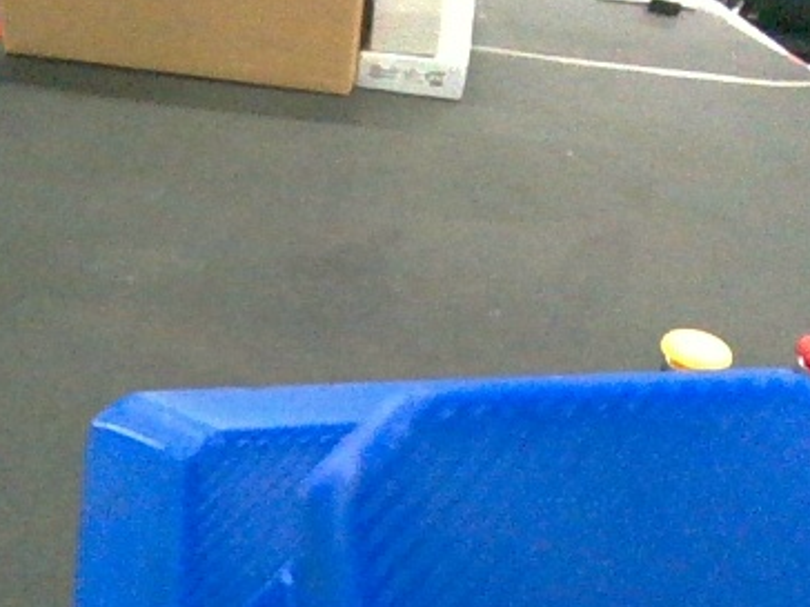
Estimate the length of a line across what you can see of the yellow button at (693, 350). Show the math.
Actual span ≈ 4.1 cm
Edges: (662, 350), (731, 350)
Span in pixels = 731 − 662 = 69 px
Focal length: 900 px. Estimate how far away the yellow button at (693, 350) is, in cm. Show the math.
Depth = focal length × actual span / span in pixels = 900 × 4.1 / 69 = 53.5 cm
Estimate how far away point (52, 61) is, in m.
1.16
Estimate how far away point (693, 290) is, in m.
0.77
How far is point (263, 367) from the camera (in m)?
0.61
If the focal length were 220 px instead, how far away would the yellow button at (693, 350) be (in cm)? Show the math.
Depth = focal length × actual span / span in pixels = 220 × 4.1 / 69 = 13.1 cm
